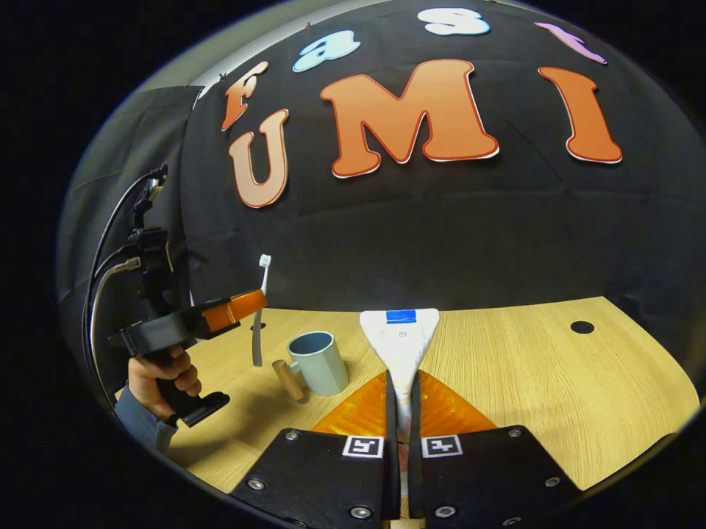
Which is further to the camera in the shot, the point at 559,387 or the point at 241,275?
the point at 241,275

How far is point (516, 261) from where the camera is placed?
1.290ft

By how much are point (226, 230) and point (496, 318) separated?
2.856 feet

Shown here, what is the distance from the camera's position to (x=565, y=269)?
343 millimetres

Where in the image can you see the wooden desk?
[529,382]

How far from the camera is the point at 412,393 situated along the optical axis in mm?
100

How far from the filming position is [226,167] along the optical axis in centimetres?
66.9

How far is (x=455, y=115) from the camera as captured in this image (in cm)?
33.2

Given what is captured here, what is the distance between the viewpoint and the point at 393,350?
127 millimetres

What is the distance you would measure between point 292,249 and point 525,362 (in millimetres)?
614

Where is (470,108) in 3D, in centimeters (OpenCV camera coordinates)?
(19.9, -34.5, 31.1)

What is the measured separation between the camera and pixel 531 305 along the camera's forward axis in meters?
0.410

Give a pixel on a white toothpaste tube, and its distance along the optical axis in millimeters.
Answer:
(401, 339), 131 millimeters

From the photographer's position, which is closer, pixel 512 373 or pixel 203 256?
pixel 512 373

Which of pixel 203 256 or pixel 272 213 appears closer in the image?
pixel 272 213

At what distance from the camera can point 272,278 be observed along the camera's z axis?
72.2 cm

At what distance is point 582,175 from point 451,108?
299 millimetres

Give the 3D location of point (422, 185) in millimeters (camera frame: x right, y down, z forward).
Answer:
(131, -179, 426)

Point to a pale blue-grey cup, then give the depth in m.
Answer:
(318, 361), 0.298 m

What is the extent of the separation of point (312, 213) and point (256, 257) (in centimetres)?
28.9

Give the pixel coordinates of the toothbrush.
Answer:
[257,341]
